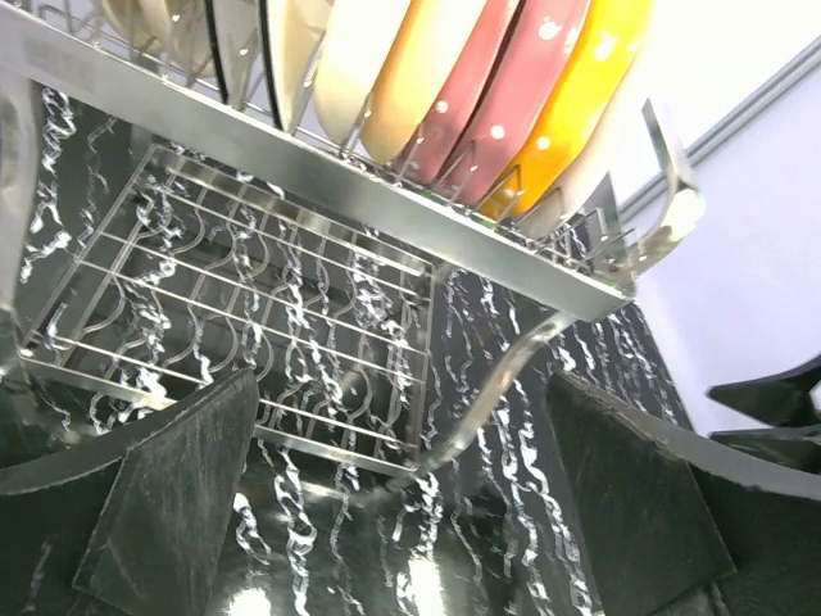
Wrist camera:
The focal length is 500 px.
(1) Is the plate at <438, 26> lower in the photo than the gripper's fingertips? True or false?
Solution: False
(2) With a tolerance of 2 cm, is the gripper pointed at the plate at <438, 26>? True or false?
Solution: False
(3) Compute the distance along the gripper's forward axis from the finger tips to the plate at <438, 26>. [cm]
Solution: About 15.2 cm
